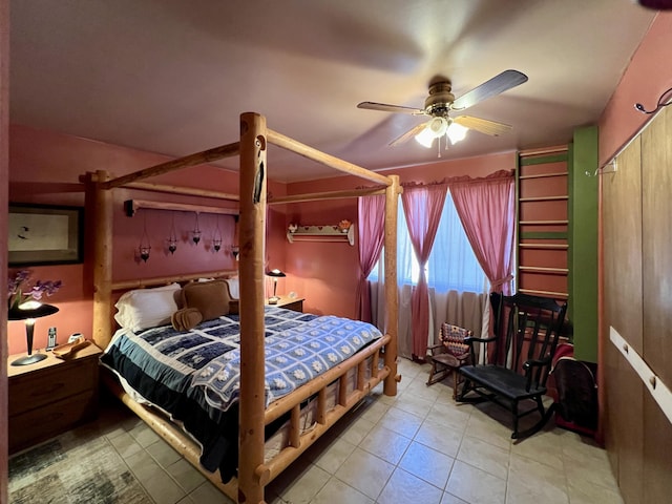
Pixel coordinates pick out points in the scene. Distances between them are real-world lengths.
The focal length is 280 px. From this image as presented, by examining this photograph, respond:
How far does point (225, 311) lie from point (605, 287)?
11.4ft

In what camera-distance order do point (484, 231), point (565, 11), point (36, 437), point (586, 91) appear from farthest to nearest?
point (484, 231)
point (36, 437)
point (586, 91)
point (565, 11)

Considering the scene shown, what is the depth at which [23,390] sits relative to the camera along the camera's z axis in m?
2.05

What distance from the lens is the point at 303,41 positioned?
1334mm

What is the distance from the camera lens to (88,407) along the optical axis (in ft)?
7.75

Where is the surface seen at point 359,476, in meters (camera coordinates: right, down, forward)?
(0.16, 1.52, 1.88)

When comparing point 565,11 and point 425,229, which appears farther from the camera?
point 425,229

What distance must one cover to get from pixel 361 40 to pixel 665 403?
1999mm

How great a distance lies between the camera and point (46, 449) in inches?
81.8

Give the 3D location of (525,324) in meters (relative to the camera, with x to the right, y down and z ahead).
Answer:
(1.81, 0.70, 2.65)

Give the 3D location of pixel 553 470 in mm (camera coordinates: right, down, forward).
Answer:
(1507, 1514, 1921)

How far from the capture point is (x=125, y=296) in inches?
109

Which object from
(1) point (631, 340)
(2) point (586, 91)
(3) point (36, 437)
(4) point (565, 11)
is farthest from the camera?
(3) point (36, 437)

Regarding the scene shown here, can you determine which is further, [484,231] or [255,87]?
[484,231]

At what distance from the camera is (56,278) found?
2533 mm

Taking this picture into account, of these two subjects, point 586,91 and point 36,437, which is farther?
point 36,437

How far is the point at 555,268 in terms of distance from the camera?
274cm

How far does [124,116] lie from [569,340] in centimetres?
432

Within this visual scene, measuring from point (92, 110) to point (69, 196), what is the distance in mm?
1031

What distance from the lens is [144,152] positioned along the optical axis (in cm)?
307

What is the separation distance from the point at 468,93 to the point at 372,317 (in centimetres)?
304

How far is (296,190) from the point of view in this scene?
4703 mm

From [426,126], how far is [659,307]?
141 cm
